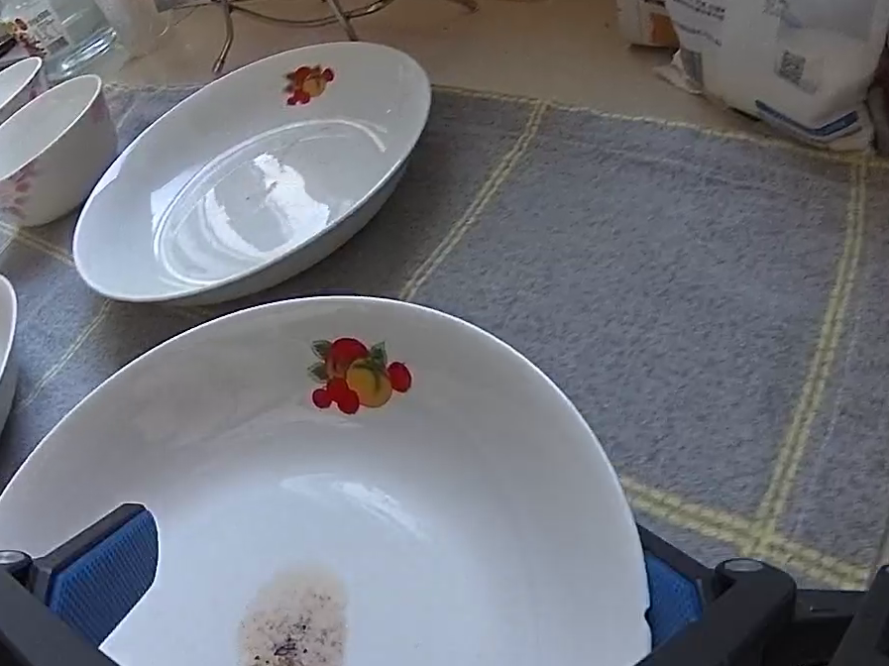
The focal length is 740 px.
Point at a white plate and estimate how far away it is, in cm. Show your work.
Location: (243, 185)
Edge pixels: (84, 279), (425, 75)
Apparent span = √((425 − 84)² + (279 − 75)²) = 397 px
Actual span ≈ 17.5 cm
Depth = focal length × actual span / apparent span = 740 × 17.5 / 397 = 32.6 cm
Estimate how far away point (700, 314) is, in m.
0.217
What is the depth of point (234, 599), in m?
0.163
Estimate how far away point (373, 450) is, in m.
0.167
